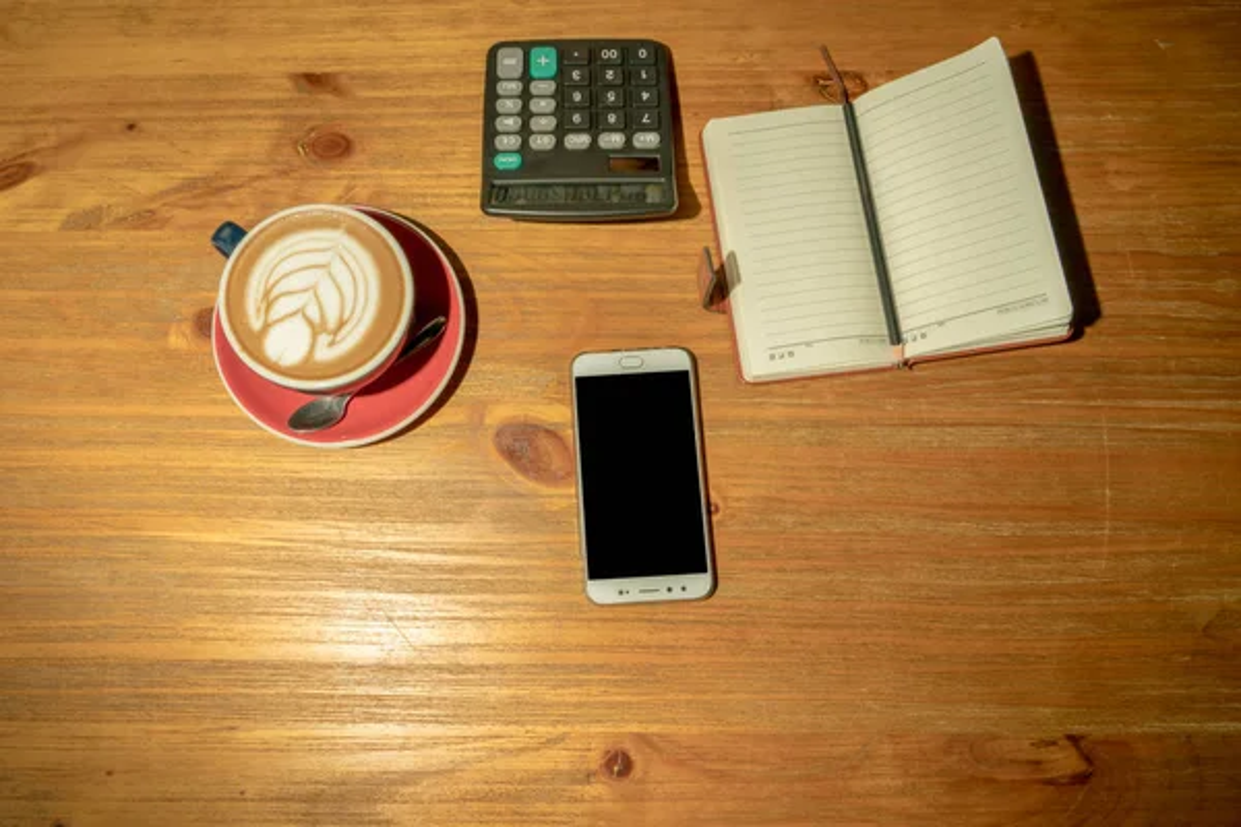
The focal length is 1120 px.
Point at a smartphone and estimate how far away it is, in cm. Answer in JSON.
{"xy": [642, 476], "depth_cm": 67.0}
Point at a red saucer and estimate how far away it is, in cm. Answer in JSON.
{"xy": [385, 389], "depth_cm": 66.4}
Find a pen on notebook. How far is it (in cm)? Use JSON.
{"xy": [865, 201], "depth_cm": 68.3}
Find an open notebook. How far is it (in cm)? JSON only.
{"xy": [915, 242], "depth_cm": 66.9}
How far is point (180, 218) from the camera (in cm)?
70.3
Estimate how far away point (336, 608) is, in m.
0.663
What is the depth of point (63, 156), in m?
0.708
